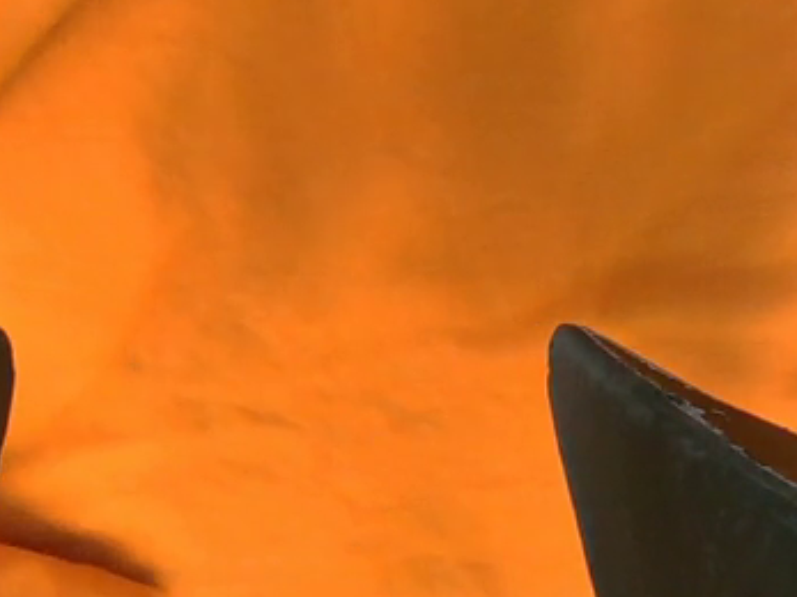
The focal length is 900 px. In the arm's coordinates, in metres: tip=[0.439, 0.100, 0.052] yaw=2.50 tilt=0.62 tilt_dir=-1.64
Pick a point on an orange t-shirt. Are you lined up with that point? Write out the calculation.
Orange t-shirt: pixel (322, 237)
Spot straight below the gripper: (339, 272)
Gap right in the image: about -0.004 m
Gap up in the image: about 0.007 m
Image right, in the arm's axes = (cos(yaw), sin(yaw)) = (cos(2.50), sin(2.50)) = (-0.801, 0.598)
Image up, in the arm's axes = (-sin(yaw), cos(yaw)) = (-0.598, -0.801)
Move = gap right * image right + gap up * image up = -0.004 * (-0.801, 0.598) + 0.007 * (-0.598, -0.801) = (-0.001, -0.008) m
Target = tip + move = (0.439, 0.100) + (-0.001, -0.008) = (0.438, 0.092) m
Length of the move = sqrt((-0.001)^2 + (-0.008)^2) = 0.008 m
Lined up (within 0.02 m)? 0.008 < 0.02, so yes
